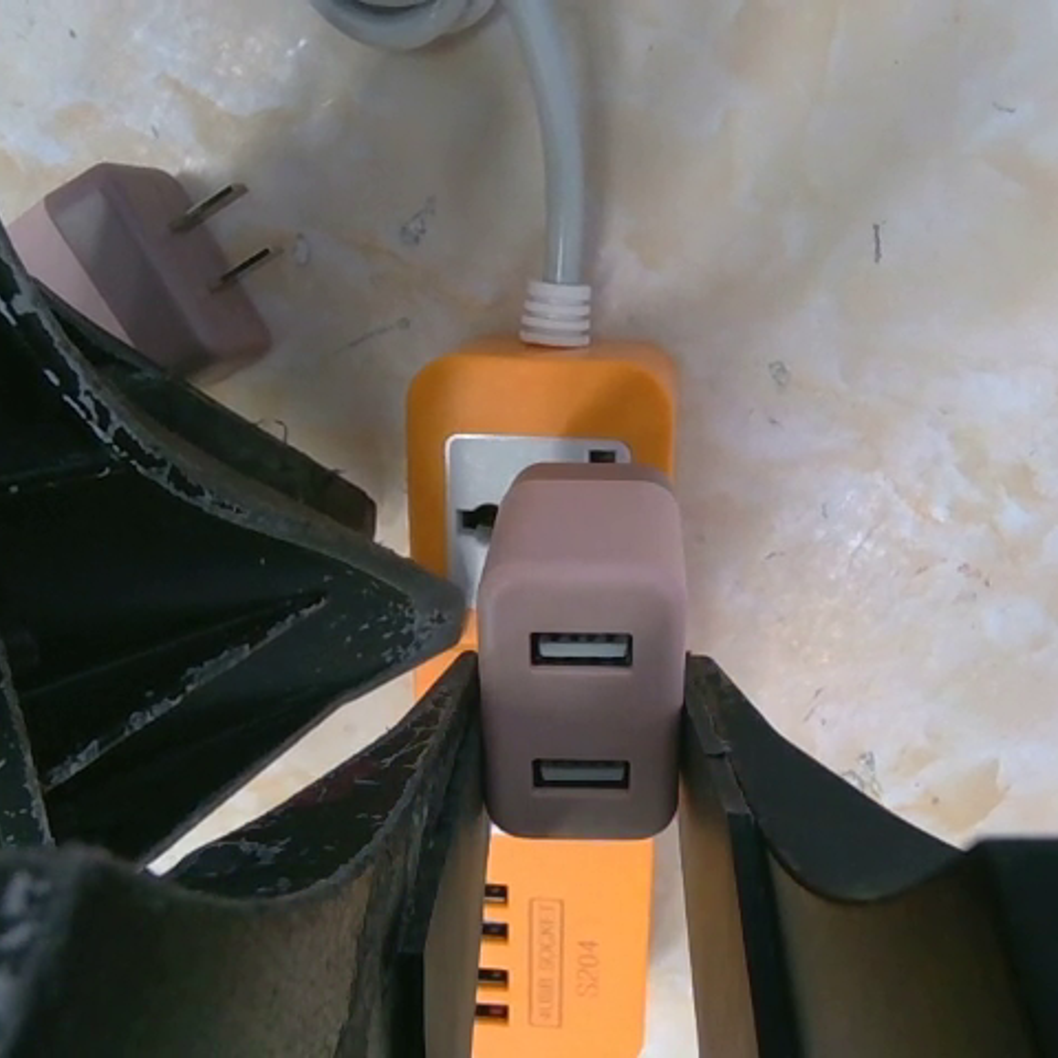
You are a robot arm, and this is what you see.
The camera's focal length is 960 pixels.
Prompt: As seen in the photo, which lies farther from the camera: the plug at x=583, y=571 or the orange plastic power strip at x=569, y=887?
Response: orange plastic power strip

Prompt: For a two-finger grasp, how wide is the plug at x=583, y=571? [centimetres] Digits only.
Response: 2.5

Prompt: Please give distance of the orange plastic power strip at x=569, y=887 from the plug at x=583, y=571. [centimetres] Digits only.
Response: 11.0

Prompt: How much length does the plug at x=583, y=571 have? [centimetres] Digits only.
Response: 5.3

